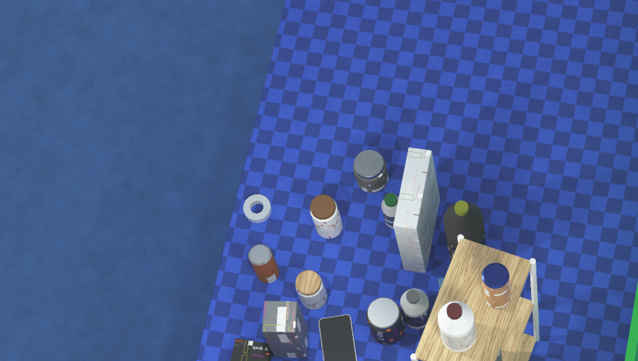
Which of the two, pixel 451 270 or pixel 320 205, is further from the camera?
pixel 320 205

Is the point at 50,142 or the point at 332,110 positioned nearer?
the point at 332,110

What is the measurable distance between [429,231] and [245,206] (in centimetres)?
45.4

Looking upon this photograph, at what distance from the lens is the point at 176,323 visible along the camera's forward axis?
17.123ft

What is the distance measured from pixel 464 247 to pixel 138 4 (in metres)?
2.143

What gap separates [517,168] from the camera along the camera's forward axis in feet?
14.365

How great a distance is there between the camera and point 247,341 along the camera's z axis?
168.06 inches

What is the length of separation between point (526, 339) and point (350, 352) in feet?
1.309

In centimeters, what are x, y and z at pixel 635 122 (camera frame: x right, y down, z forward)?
(74.5, -13.7, 438.5)

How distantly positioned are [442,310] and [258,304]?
0.832 meters

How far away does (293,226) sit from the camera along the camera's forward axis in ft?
14.415

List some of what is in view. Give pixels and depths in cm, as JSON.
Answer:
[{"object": "can", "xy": [263, 263], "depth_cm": 422.6}]

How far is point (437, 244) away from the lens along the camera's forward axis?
14.213ft

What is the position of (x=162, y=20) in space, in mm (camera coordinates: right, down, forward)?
(-468, -479, 5587)

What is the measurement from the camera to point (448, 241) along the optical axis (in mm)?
4158

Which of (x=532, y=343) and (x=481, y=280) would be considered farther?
(x=532, y=343)

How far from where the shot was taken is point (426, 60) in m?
4.513

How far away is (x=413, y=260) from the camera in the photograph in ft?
13.914
